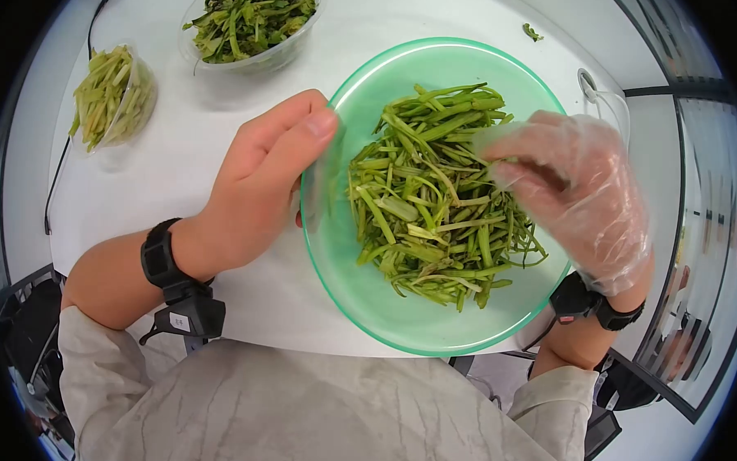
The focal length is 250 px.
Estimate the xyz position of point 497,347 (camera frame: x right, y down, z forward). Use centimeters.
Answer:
(18.0, 16.1, 29.0)

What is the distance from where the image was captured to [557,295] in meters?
0.150

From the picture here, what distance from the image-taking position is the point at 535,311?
0.613 feet

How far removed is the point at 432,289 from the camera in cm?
20.7

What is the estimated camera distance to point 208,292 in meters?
0.171

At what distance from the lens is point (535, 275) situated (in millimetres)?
204

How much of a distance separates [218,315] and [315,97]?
0.553ft

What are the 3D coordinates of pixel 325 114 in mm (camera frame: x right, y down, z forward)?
(-22, -59, 118)

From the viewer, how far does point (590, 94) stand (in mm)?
217

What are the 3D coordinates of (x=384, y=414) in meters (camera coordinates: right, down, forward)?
(0.016, 0.189, 0.209)

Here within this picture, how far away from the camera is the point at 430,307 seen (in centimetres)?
20.1

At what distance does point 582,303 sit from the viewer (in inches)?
5.38

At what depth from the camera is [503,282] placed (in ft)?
0.691
